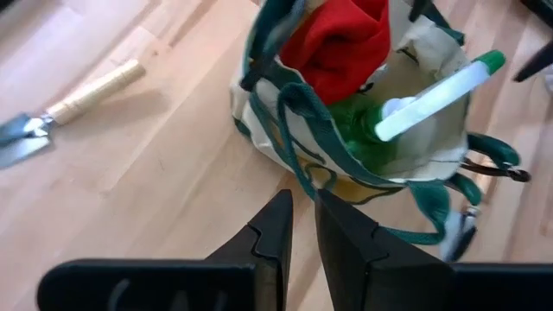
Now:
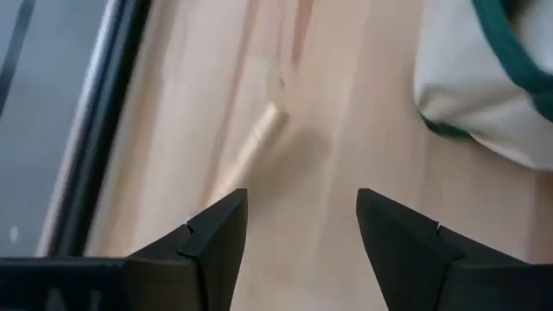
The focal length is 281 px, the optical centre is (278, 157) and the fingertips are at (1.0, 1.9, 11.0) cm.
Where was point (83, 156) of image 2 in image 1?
out of view
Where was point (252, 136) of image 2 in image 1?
[111, 73]
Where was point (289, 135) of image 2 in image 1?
[141, 89]
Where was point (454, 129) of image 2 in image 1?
[246, 130]
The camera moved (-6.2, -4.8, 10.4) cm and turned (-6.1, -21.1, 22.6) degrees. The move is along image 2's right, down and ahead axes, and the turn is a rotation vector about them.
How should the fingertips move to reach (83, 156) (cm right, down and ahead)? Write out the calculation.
Same point in image 1: out of view, so can't triangulate
Estimated depth ≈ 22.2 cm
Right of the camera ≈ -15.6 cm
Down from the camera ≈ -0.1 cm
Offset = (right, down, depth) - fingertips = (-15.6, -0.1, 22.2) - (1.0, 1.9, 11.0) = (-16.6, -2.0, 11.2) cm
If I closed now, would that point be between the fingertips? no
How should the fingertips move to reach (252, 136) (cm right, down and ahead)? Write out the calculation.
Same point in image 1: (111, 73)
Lens distortion: small
Corrected for the turn = (111, 73) rotated by (6.1, 21.1, -22.6) degrees = (204, 99)
Disparity in x = 204 - 252 = -48 px
Pixels from centre = 204 - 278 = -74 px
Depth = (focal length × move right - pixels from centre × move ahead) / disparity = (281 × (-6.2) - (-74) × 10.4) / (-48) = (-1742.2 - (-769.6)) / (-48) = -972.6 / (-48) = 20.3 cm
Right of the camera = (x - centre x) × depth / focal length = (252 - 278) × 20.3 / 281 = -1.9 cm
Down from the camera = (y - centre y) × depth / focal length = (136 - 157) × 20.3 / 281 = -1.5 cm
Offset = (right, down, depth) - fingertips = (-1.9, -1.5, 20.3) - (1.0, 1.9, 11.0) = (-2.9, -3.4, 9.3) cm
If I closed now, would that point be between the fingertips? no
